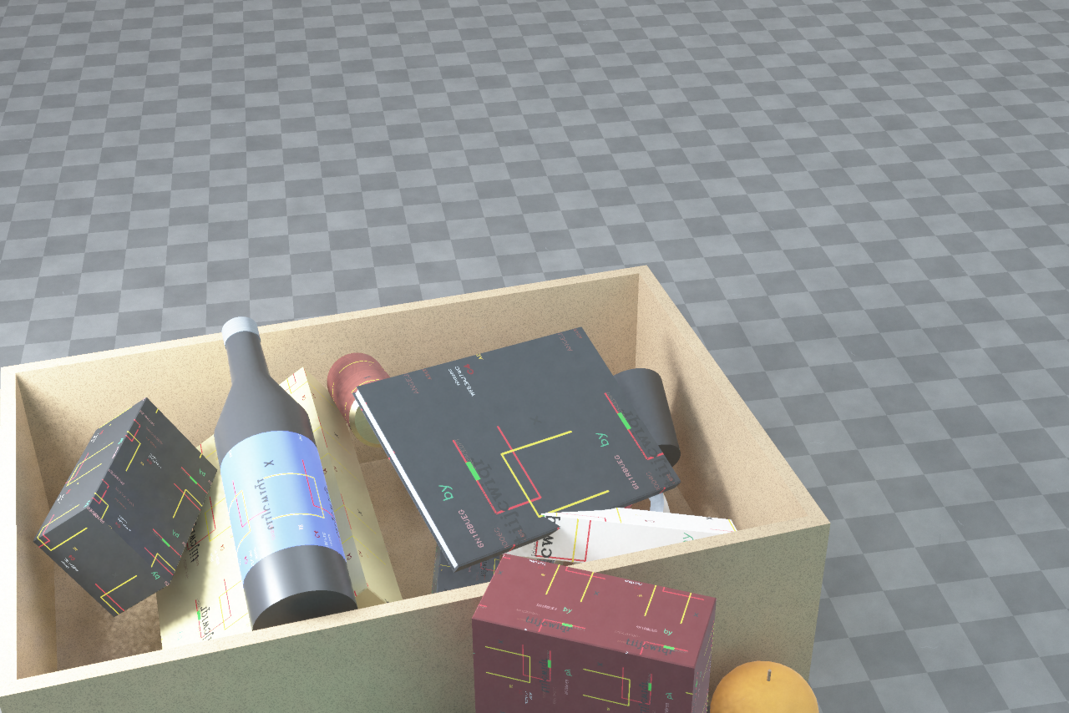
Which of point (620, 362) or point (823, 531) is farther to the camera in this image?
point (620, 362)

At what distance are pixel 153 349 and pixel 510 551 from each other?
385 millimetres

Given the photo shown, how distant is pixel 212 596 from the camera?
3.837ft

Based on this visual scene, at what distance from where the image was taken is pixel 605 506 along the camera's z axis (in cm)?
118.9

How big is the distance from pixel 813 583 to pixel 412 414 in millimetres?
338

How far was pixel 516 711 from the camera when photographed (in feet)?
3.243

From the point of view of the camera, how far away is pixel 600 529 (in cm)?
115.7

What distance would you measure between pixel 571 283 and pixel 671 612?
49.7cm

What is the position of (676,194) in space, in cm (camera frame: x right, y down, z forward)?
(18.4, -21.0, 189.9)

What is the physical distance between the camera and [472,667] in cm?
107.1

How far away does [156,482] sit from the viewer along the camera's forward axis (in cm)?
119.1

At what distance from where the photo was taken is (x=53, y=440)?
1.317m

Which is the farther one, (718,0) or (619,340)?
(718,0)

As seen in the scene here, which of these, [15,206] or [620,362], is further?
[15,206]

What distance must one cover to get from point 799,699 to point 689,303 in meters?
0.671

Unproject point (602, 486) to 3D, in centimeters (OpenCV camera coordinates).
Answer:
(5.6, 10.7, 120.0)

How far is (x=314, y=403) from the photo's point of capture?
1265 millimetres
